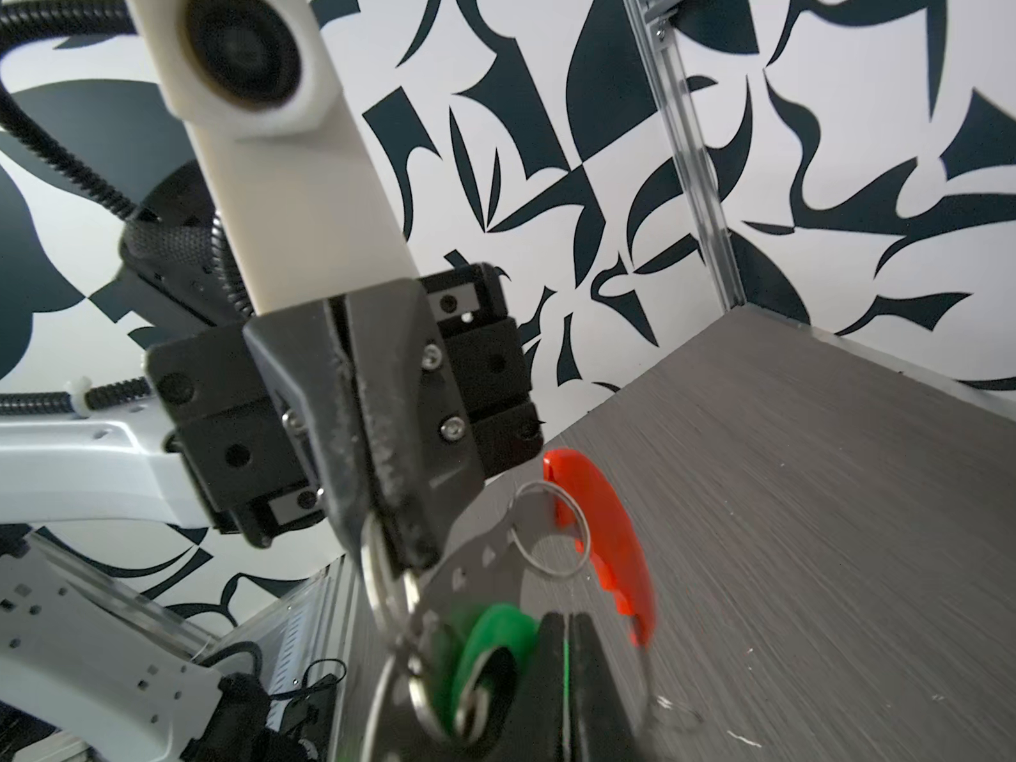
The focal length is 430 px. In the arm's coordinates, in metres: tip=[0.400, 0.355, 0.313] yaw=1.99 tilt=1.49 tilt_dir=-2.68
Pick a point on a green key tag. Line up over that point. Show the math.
Green key tag: pixel (495, 640)
Spot straight below the gripper: (574, 632)
Error right in the image ≈ -0.014 m
Error up in the image ≈ -0.004 m
Image right, in the arm's axes = (cos(yaw), sin(yaw)) = (cos(1.99), sin(1.99)) = (-0.407, 0.913)
Image up, in the arm's axes = (-sin(yaw), cos(yaw)) = (-0.913, -0.407)
Move = error right × image right + error up × image up = -0.014 × (-0.407, 0.913) + (-0.004) × (-0.913, -0.407) = (0.009, -0.011) m
New position = tip + move = (0.400, 0.355) + (0.009, -0.011) = (0.409, 0.344) m
Length of the move = √(0.009² + (-0.011)²) = 0.014 m
Lined up to begin with (within 0.02 m)? 0.014 < 0.02, so yes
